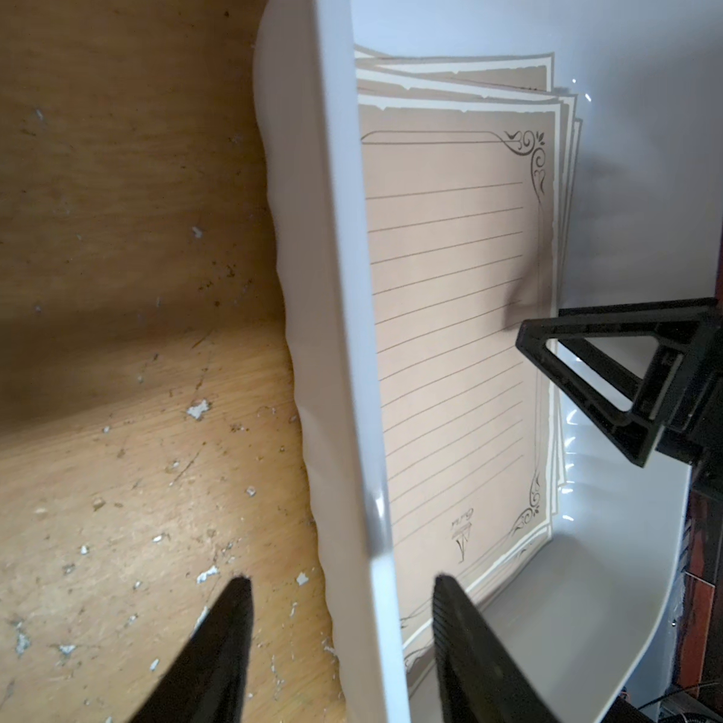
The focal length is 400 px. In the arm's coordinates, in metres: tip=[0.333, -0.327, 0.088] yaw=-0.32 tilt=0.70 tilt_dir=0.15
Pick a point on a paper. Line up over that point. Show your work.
Paper: pixel (448, 314)
Going straight down, the gripper lands at: (221, 482)
Gap right in the picture ≈ 0.115 m
Gap up in the picture ≈ 0.055 m
Picture right, in the arm's axes = (cos(yaw), sin(yaw)) = (cos(-0.32), sin(-0.32)) = (0.949, -0.315)
Picture up, in the arm's axes = (-sin(yaw), cos(yaw)) = (0.315, 0.949)
Move = gap right × picture right + gap up × picture up = 0.115 × (0.949, -0.315) + 0.055 × (0.315, 0.949) = (0.126, 0.016) m
New position = tip + move = (0.333, -0.327) + (0.126, 0.016) = (0.459, -0.311) m
Length of the move = √(0.126² + 0.016²) = 0.127 m
Lined up before the move (within 0.02 m)? 0.127 ≥ 0.02, so no
